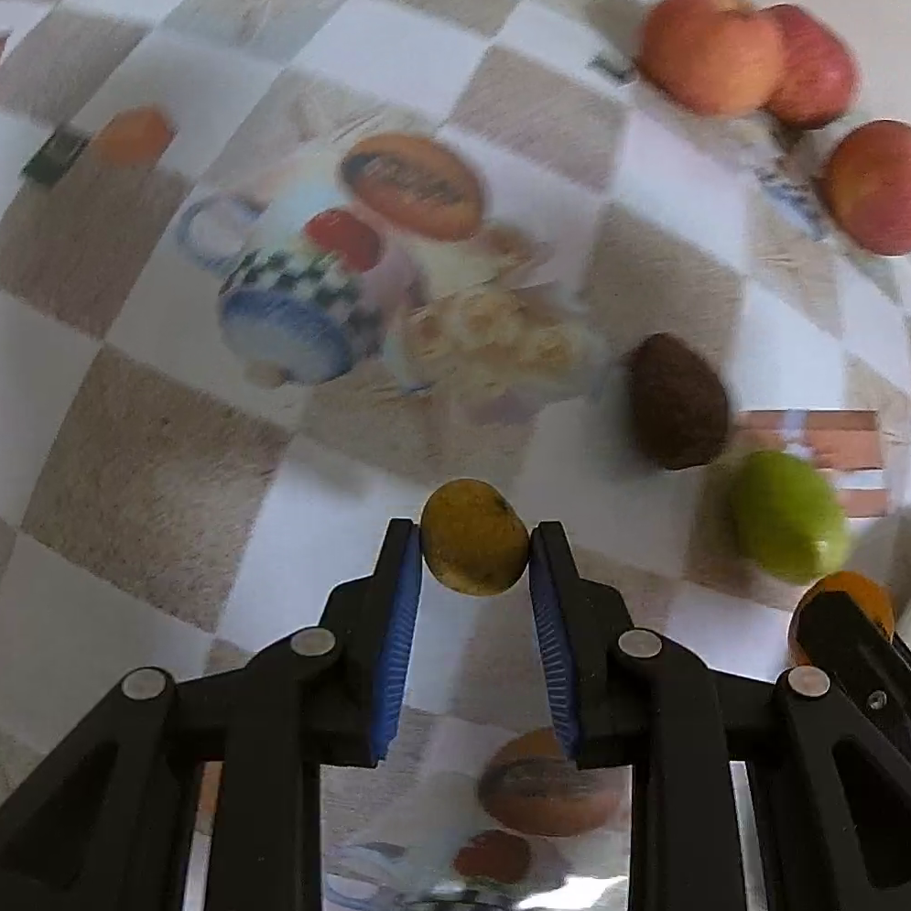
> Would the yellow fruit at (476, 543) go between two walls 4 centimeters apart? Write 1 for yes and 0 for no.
1
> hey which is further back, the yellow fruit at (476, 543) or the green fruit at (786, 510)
The green fruit
